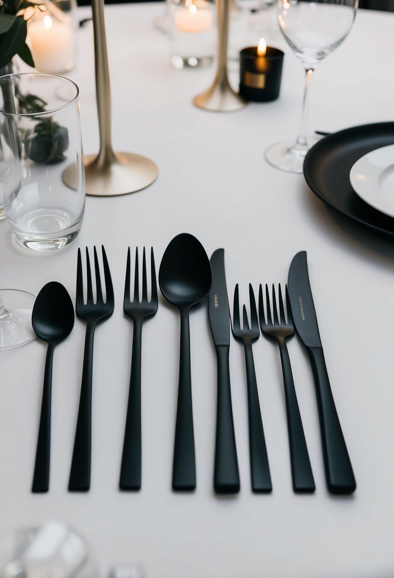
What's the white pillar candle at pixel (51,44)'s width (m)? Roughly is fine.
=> About 0.07 m across.
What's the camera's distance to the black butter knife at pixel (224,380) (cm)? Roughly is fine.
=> Depth: 57 cm.
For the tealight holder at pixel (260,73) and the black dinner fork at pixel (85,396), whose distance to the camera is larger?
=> The tealight holder is deeper.
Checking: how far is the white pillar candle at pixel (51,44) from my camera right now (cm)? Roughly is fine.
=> 103 cm, roughly.
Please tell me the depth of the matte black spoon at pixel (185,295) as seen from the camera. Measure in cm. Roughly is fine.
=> Maybe 64 cm.
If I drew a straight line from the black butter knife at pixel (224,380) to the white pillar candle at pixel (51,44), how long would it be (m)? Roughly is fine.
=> approx 0.61 m
